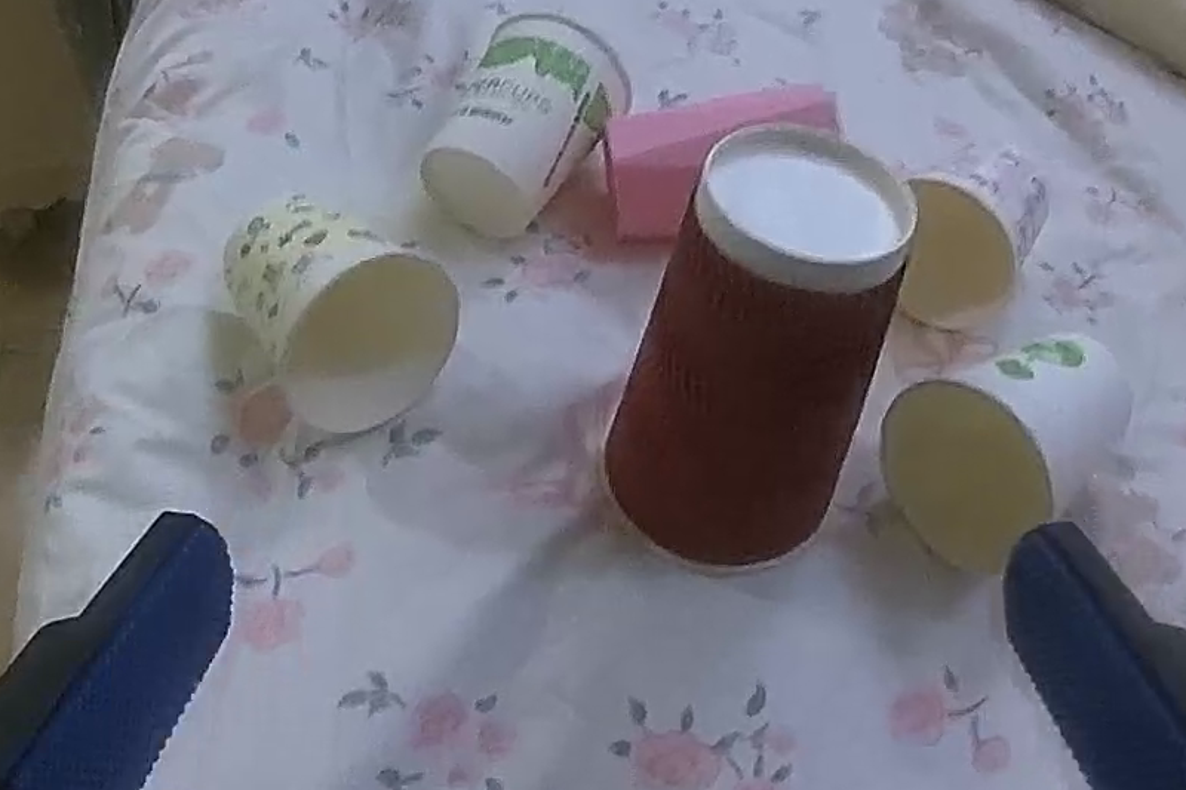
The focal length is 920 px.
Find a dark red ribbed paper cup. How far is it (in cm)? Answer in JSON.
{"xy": [777, 298], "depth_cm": 22.6}
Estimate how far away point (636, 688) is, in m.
0.255
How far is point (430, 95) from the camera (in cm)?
45.8
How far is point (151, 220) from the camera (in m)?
0.354
